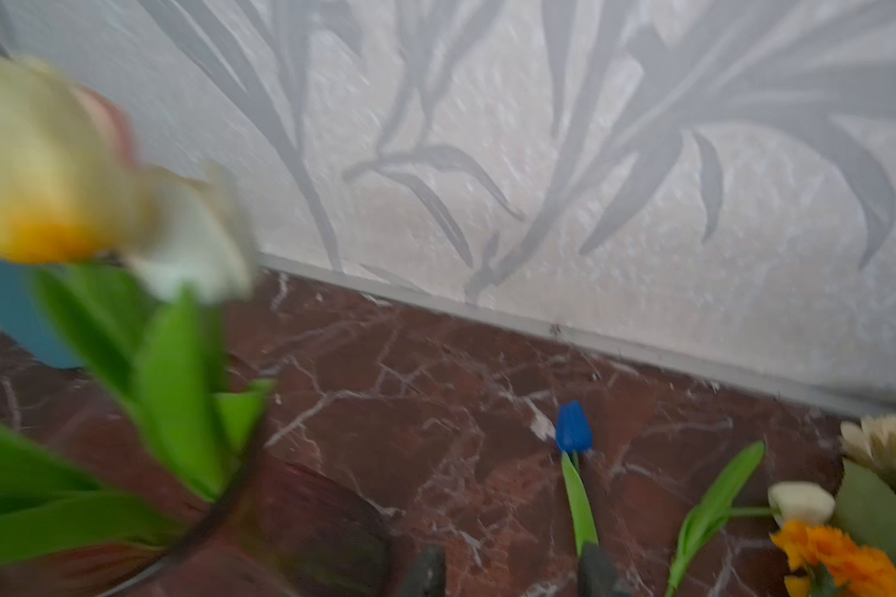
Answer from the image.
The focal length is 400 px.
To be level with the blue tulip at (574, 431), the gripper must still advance 0.222 m.
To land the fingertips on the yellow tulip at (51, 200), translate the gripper 0.105 m to the left, 0.072 m up and 0.035 m forward.
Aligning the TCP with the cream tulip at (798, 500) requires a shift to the right.
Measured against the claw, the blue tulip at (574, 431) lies right.
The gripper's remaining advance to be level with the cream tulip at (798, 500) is 0.162 m.
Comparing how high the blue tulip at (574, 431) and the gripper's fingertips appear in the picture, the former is higher.
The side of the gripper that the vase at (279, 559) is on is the left.
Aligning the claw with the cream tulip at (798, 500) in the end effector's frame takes 0.235 m to the right and 0.164 m down.
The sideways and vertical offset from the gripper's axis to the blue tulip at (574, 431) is 0.064 m to the right and 0.147 m down.
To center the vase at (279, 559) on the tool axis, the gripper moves 0.115 m to the left and 0.102 m down.
